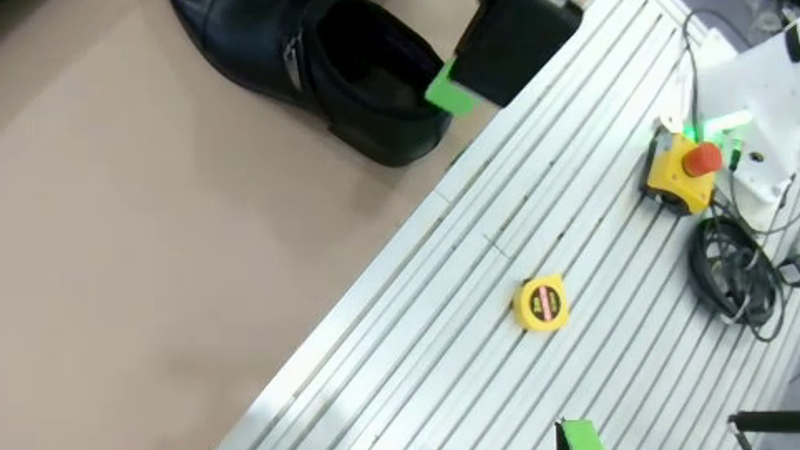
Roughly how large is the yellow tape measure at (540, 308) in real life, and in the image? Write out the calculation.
Real size ≈ 5.9 cm
Opposite edges: (535, 278), (544, 332)
Size in the image = √((544 - 535)² + (332 - 278)²) = 55 px
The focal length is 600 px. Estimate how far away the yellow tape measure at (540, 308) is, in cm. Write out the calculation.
Depth = focal length · real size / size in the image = 600 · 5.9 / 55 = 64.4 cm
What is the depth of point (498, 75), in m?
0.241
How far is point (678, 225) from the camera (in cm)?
72.5
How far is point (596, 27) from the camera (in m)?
0.728
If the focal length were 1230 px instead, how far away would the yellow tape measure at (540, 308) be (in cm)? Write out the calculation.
Depth = focal length · real size / size in the image = 1230 · 5.9 / 55 = 131.9 cm
